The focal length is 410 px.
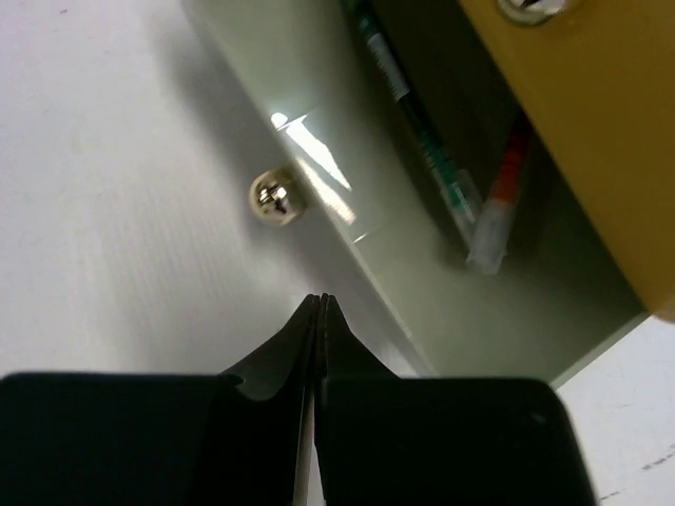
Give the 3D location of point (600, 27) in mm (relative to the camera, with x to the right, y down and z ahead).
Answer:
(61, -54, 95)

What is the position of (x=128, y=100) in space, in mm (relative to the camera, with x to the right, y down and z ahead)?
(-109, -83, 213)

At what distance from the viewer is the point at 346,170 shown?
0.670 feet

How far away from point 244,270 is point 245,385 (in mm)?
149

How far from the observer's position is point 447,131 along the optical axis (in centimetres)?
18.5

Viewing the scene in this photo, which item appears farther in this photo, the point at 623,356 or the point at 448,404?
the point at 623,356

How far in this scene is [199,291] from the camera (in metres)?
0.213

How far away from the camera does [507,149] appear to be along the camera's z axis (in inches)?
6.98

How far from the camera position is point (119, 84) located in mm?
213

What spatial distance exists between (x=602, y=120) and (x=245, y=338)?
0.177 metres

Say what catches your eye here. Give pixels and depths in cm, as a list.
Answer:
- thin dark pen (416, 116): 17.8 cm
- red pen (504, 181): 17.4 cm

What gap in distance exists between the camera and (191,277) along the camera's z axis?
21.2 cm

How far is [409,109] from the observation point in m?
0.178

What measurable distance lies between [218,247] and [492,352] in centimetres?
14.0

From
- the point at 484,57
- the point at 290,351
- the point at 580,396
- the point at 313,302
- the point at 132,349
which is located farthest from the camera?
the point at 580,396

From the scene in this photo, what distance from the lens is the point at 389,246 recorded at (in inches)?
7.83

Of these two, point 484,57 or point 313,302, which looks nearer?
point 313,302

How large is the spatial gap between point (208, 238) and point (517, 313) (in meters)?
0.151
